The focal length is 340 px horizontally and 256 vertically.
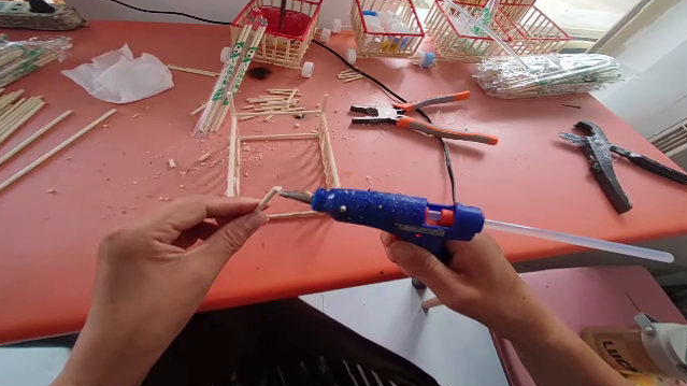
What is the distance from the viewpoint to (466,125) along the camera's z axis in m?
0.476

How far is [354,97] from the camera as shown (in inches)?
18.30

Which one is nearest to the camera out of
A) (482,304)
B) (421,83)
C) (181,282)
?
(181,282)

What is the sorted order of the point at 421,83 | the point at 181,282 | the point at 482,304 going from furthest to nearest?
the point at 421,83 → the point at 482,304 → the point at 181,282

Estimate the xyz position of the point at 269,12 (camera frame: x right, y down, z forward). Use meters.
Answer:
(-0.111, -0.355, 0.455)

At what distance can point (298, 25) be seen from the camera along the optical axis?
1.504 feet

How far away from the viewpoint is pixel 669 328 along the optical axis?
53.4cm

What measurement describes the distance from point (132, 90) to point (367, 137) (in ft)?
0.989

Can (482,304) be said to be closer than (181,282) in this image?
No

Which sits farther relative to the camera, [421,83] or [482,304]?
[421,83]

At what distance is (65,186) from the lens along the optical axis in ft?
1.123

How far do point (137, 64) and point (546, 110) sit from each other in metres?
0.609

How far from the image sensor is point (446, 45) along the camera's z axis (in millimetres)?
520

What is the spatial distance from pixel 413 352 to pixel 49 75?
3.592 ft

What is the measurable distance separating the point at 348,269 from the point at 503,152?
0.289 meters

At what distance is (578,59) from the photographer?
502mm

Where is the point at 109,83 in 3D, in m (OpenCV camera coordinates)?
(-0.285, -0.175, 0.397)

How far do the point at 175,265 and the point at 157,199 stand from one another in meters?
0.159

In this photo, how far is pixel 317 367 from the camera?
41.1 centimetres

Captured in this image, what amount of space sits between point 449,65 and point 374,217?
0.487 m

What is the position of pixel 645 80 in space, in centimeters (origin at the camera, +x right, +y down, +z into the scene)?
(54.9, -26.6, 57.0)

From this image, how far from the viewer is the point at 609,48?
96.7 centimetres
